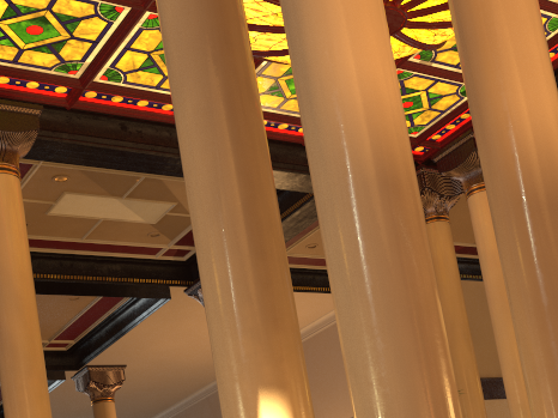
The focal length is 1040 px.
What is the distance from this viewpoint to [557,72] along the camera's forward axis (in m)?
10.7

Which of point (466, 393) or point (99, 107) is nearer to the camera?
point (99, 107)

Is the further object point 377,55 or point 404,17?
point 404,17

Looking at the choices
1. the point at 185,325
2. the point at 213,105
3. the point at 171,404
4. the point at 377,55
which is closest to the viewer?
the point at 377,55

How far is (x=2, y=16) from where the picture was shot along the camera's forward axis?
8.77 m

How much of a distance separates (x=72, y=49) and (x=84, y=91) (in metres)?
0.64

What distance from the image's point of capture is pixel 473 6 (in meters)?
4.23

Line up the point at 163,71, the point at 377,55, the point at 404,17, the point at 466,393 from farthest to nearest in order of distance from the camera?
the point at 466,393 > the point at 163,71 > the point at 404,17 > the point at 377,55

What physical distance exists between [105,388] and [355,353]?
14.2 metres

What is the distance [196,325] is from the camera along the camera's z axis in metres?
17.3

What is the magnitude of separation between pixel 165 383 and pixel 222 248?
55.4 ft

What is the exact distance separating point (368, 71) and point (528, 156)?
2.53ft

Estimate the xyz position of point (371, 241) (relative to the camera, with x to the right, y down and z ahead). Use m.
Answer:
(0.29, 0.10, 3.36)

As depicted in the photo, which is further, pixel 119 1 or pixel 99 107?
pixel 99 107

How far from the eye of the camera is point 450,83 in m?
10.7

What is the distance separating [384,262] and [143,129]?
24.3ft

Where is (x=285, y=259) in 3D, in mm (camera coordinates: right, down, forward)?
(27, 197, 4206)

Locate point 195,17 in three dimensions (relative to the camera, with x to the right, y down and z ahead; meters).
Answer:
(-0.32, -0.73, 4.47)

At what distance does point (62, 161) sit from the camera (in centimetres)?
1042

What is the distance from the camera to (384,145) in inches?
138

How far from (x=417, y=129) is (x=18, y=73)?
416 cm

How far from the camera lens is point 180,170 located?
11.0 metres

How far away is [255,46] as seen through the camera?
8.93 meters
